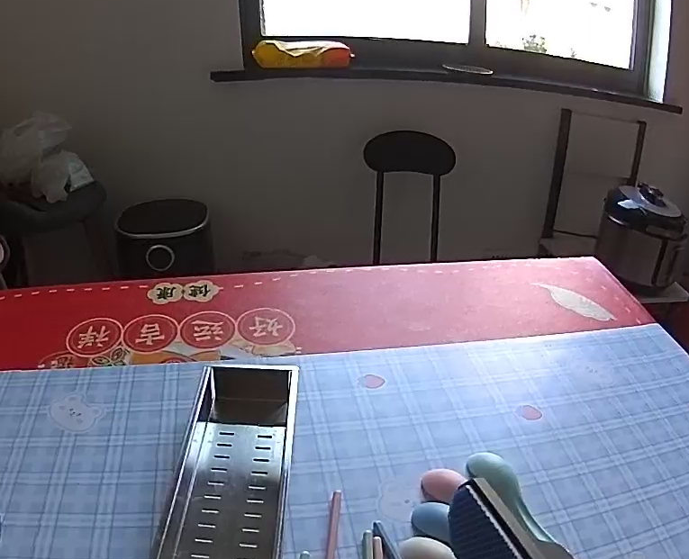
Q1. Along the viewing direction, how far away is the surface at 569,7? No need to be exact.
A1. 1603 mm.

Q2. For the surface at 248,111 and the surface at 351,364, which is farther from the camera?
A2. The surface at 248,111.

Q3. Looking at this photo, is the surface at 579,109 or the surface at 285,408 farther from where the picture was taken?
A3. The surface at 579,109.

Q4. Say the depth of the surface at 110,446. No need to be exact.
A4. 490 mm.

